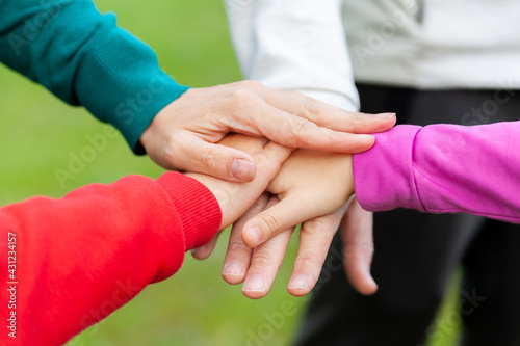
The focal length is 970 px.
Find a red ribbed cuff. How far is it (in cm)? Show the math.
Position in the image: (192, 208)
Endpoints: (174, 171), (209, 240)
Size in the image = sqrt((209 - 174)^2 + (240 - 171)^2) = 77 px
Actual size: about 6.0 cm
Distance from the camera = focal length * actual size / size in the image = 970 * 6.0 / 77 = 75.6 cm
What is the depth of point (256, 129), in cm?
81.8
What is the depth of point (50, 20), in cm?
83.9
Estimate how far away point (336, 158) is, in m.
0.808
